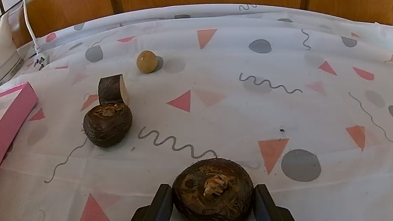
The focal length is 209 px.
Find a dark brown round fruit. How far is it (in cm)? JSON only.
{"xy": [213, 203], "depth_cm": 10.0}
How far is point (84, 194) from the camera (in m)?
0.126
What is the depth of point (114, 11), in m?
0.344
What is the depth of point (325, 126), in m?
0.163
